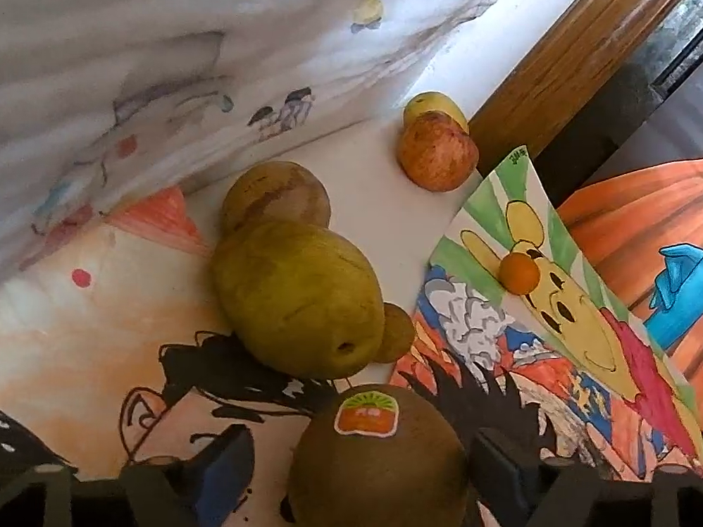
width of the red-speckled apple at 438,149 (mm)	65
distance the round tan-brown fruit at 280,191 to the orange sticker at 367,419 (mm)	111
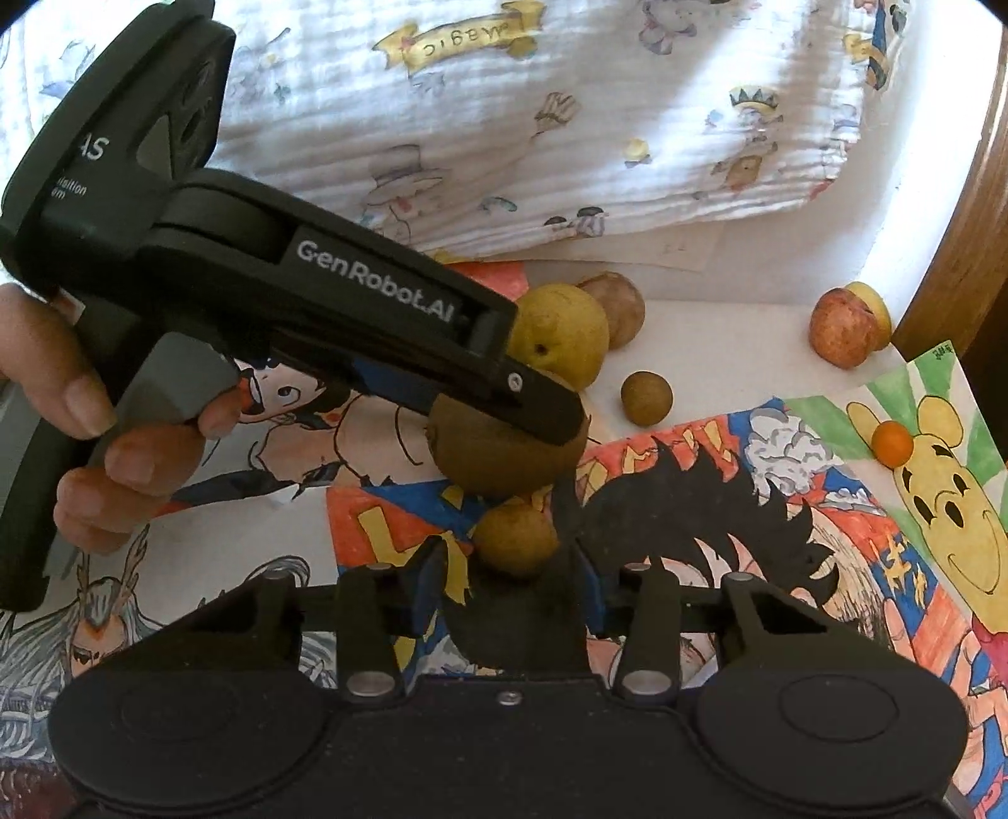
distance the white printed cloth at 536,125 to the small round yellow-brown fruit at 517,539 (mm)	189
